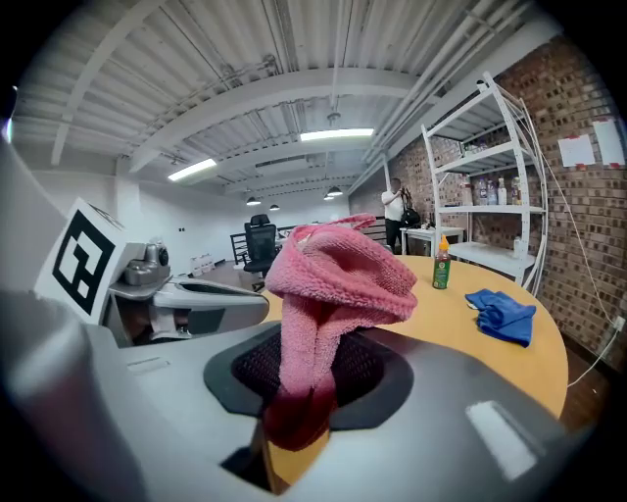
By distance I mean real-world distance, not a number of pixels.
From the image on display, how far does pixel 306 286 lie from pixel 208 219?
5.841 m

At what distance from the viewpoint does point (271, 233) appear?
245.8 cm

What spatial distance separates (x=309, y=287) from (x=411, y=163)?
337.6 centimetres

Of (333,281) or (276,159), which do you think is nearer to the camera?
(333,281)

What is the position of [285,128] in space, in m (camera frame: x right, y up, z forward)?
(-0.535, 2.460, 2.545)

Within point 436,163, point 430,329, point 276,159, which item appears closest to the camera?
point 430,329

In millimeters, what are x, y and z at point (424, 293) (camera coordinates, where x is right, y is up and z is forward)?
(362, -145, 396)

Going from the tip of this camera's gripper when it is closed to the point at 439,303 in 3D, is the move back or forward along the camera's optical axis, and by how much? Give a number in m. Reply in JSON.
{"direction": "forward", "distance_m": 0.224}

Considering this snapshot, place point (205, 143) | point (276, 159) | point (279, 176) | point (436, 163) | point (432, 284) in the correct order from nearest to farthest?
point (432, 284) → point (436, 163) → point (205, 143) → point (276, 159) → point (279, 176)

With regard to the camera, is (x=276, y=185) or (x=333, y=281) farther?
(x=276, y=185)

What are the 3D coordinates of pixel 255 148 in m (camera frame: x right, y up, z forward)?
(-1.394, 2.470, 3.134)

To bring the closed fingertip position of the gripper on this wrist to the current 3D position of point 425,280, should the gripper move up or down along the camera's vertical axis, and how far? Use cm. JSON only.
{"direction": "down", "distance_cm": 7.0}

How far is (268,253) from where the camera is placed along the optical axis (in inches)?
95.99

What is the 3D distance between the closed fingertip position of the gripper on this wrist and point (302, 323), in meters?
0.045

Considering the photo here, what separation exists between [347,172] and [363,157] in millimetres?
1177

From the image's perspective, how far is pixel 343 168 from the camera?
15.228 ft

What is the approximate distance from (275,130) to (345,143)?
1.566 meters

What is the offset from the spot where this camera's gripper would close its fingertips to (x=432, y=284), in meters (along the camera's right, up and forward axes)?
(0.427, -0.074, 0.316)

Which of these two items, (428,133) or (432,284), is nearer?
(432,284)

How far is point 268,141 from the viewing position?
294.1cm

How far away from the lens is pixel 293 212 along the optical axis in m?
5.321

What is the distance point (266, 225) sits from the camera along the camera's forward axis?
8.233 feet

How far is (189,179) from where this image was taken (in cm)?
343.1

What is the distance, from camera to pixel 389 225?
98.23 inches

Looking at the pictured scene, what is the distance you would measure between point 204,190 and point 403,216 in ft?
19.199

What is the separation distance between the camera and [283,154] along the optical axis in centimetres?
321.0

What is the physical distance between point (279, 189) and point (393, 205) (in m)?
4.195
